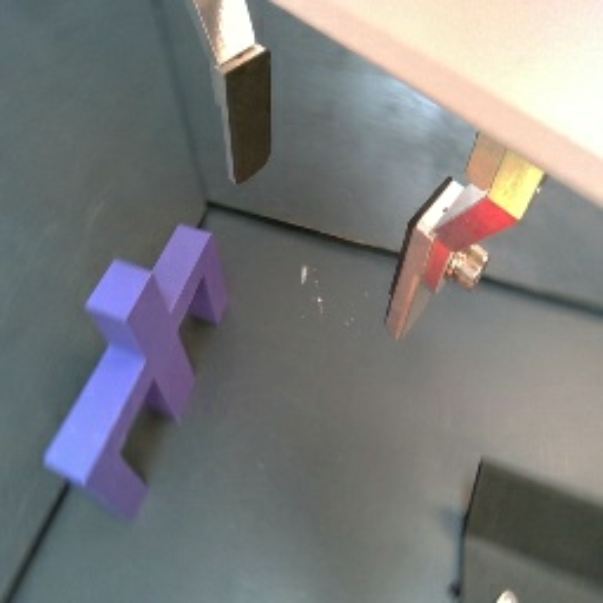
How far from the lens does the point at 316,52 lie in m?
0.359

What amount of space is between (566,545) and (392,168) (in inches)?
9.95

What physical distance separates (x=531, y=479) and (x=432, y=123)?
23.4cm

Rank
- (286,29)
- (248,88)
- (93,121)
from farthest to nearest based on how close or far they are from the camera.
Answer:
(286,29), (93,121), (248,88)

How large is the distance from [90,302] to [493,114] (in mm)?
226

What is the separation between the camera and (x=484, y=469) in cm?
23.0

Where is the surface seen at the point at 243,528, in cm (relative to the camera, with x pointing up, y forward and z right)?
(-11.7, 25.4, -3.5)

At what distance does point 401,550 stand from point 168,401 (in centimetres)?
18.3

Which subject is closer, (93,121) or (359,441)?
(359,441)

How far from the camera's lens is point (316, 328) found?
328 mm

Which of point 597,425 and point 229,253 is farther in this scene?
point 229,253

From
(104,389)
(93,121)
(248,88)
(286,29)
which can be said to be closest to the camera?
(248,88)

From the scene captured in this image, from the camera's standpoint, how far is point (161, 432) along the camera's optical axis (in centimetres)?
29.0

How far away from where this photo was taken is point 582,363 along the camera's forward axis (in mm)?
300

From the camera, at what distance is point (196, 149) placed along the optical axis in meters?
0.402

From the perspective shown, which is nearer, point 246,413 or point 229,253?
point 246,413

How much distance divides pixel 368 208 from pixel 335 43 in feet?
0.404

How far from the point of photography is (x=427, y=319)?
12.87 inches

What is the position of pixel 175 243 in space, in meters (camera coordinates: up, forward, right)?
(0.036, 0.290, -0.094)

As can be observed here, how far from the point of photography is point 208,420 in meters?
0.293

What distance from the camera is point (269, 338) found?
1.071ft

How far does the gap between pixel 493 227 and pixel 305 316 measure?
242 millimetres

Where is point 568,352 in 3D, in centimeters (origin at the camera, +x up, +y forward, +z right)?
(-3.0, 30.5, 23.0)
